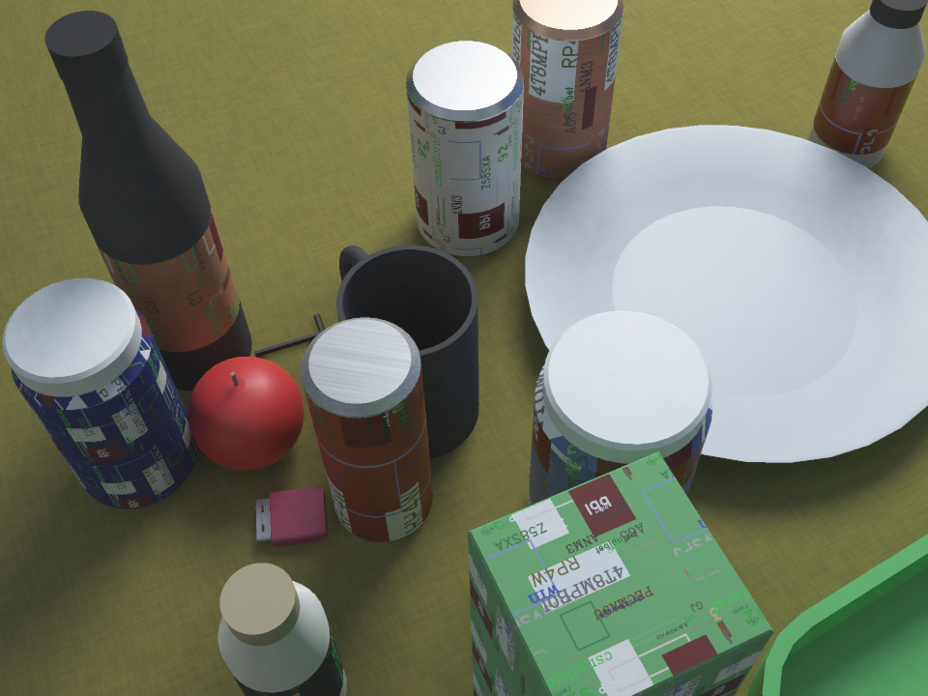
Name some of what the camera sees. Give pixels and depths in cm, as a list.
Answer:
- can (466,146): 58.9 cm

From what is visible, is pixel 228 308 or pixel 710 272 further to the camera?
pixel 710 272

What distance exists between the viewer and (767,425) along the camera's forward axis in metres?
0.582

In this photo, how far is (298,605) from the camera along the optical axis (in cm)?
42.8

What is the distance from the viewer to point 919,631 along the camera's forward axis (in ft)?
1.716

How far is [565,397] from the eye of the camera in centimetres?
45.4

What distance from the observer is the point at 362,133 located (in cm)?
73.8

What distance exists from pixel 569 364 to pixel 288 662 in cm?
17.2

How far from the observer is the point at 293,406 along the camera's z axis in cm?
56.1

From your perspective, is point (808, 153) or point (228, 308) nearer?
point (228, 308)

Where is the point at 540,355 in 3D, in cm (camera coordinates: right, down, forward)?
(4.6, 0.4, 62.7)

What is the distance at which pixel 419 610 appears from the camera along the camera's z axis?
0.537m

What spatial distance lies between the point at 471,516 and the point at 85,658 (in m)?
0.207

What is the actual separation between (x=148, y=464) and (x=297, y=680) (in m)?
0.156

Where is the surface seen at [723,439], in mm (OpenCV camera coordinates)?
(140, 49, 570)

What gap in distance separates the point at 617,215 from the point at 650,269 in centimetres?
4.5

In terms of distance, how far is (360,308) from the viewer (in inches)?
22.03

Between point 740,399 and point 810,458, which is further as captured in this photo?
point 740,399
